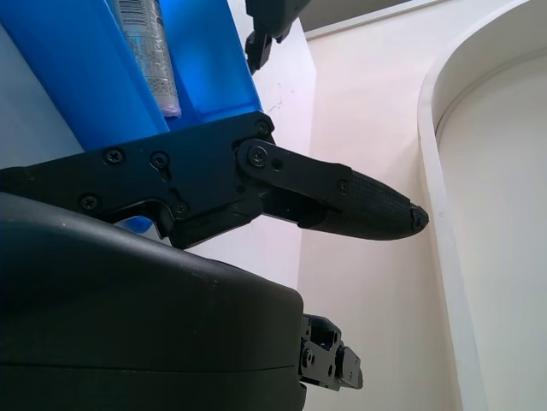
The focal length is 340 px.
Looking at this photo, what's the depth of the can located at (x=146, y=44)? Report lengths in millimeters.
Looks like 175mm.
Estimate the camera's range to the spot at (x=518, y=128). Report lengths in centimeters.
Around 48.3cm.
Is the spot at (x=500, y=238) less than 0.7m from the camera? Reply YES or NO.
YES
